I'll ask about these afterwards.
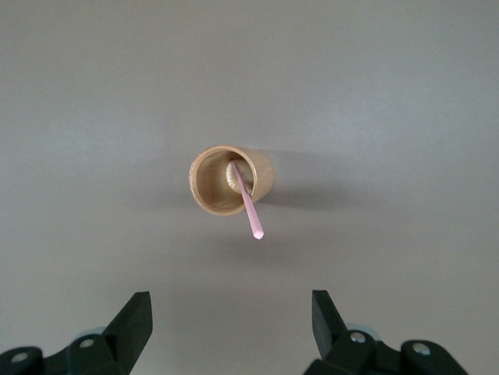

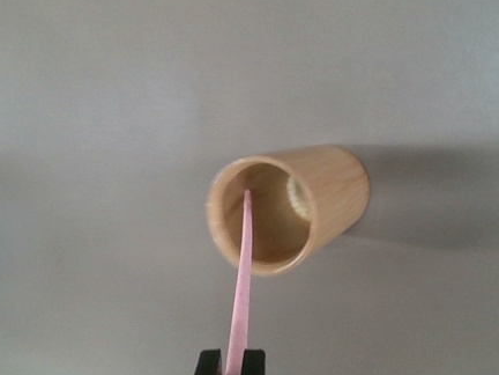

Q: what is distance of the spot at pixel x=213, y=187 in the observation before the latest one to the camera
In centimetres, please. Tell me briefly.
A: Approximately 42.4 cm.
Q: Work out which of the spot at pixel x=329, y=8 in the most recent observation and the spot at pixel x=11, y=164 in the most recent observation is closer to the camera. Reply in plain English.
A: Going with the spot at pixel x=329, y=8 in the most recent observation.
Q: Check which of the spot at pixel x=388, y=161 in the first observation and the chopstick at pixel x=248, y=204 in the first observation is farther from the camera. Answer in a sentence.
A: The spot at pixel x=388, y=161 in the first observation is further.
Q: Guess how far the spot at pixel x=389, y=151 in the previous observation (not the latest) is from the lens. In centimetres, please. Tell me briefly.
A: It's about 41.4 cm away.
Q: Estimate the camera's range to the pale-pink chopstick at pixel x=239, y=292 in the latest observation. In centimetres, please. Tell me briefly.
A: Approximately 20.5 cm.
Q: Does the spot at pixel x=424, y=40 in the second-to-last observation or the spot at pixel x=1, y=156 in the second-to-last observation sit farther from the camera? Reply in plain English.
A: The spot at pixel x=1, y=156 in the second-to-last observation, I'd say.
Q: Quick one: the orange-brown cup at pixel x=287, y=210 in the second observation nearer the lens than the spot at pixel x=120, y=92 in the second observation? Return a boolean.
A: True
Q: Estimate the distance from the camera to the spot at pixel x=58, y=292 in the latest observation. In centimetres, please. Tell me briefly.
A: 61.4 cm.
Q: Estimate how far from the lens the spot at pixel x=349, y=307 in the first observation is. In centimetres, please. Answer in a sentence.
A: The spot at pixel x=349, y=307 in the first observation sits about 45.1 cm away.
